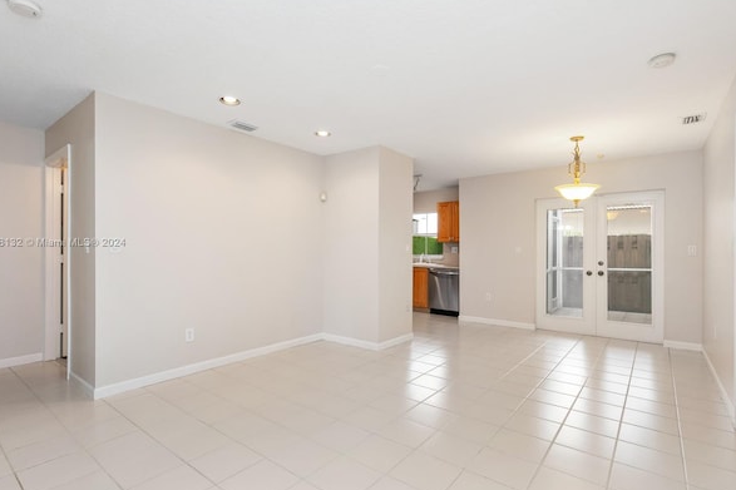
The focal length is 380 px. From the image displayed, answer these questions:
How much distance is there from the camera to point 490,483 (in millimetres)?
2035

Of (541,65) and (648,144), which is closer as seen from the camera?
(541,65)

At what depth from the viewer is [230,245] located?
411 centimetres

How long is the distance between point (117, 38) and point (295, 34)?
1086 millimetres

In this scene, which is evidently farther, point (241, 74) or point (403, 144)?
point (403, 144)

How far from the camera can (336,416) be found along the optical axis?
2.83 meters

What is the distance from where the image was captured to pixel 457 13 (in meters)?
2.04

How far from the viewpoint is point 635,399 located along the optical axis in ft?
10.5

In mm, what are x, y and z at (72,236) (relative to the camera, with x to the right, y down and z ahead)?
(-2712, -81, 3489)

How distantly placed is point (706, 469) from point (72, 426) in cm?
400

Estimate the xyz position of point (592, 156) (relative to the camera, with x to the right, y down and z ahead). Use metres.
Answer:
(2.97, -1.18, 5.07)

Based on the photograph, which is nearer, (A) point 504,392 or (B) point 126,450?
(B) point 126,450

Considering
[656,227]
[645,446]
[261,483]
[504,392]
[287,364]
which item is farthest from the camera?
[656,227]

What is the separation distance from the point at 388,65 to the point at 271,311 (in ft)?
10.1

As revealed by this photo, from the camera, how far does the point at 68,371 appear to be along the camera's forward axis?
357 cm

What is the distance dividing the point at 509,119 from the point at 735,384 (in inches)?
105

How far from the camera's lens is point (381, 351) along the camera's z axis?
4.62 m

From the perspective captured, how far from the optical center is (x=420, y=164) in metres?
5.71

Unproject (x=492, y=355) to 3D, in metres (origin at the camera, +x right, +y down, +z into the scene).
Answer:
(1.46, 1.29, 4.49)

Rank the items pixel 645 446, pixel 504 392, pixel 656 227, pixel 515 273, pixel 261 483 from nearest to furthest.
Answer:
pixel 261 483 < pixel 645 446 < pixel 504 392 < pixel 656 227 < pixel 515 273

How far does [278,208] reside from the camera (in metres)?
4.64

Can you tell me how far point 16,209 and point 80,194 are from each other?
4.54 ft

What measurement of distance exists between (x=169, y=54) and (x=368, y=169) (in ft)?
8.64
